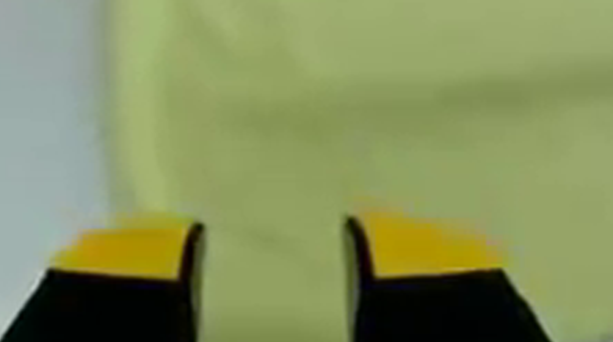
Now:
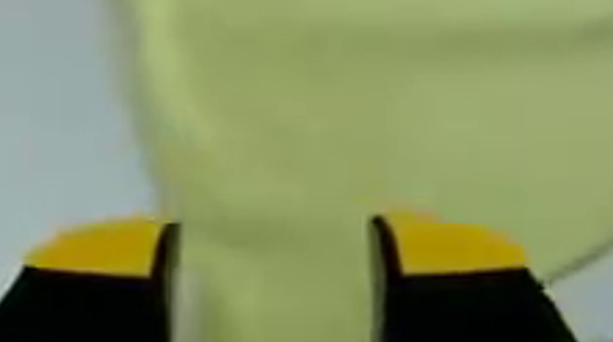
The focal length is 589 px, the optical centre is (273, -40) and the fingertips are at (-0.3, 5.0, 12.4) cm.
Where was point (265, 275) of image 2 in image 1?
out of view
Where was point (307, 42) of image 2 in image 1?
[318, 106]
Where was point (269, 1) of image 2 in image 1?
[274, 60]
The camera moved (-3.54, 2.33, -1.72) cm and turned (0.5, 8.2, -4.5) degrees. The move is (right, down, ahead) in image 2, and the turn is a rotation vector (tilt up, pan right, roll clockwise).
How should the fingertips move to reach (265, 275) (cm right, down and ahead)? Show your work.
Match in image 1: out of view, so can't triangulate
Depth by eye ≈ 15.1 cm
Right of the camera ≈ -0.2 cm
Down from the camera ≈ 9.0 cm
From the fingertips = (right, down, depth) − fingertips = (-0.2, 9.0, 15.1) − (-0.3, 5.0, 12.4) = (0.1, 4.0, 2.7) cm
Between the fingers? no
